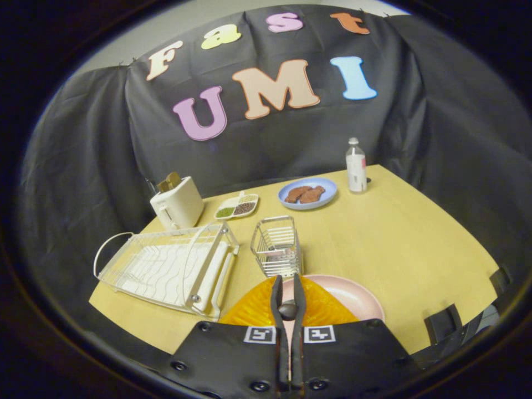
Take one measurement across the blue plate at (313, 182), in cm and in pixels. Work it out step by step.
Real size ≈ 20.3 cm
Opposite edges: (280, 200), (336, 187)
Size in the image = √((336 - 280)² + (200 - 187)²) = 57 px
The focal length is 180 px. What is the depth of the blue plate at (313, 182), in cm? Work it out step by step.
Depth = focal length · real size / size in the image = 180 · 20.3 / 57 = 64.1 cm
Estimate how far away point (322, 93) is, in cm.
66.4
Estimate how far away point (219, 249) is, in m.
0.435
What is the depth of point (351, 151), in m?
0.517
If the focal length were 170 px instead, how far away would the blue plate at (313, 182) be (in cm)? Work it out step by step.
Depth = focal length · real size / size in the image = 170 · 20.3 / 57 = 60.5 cm
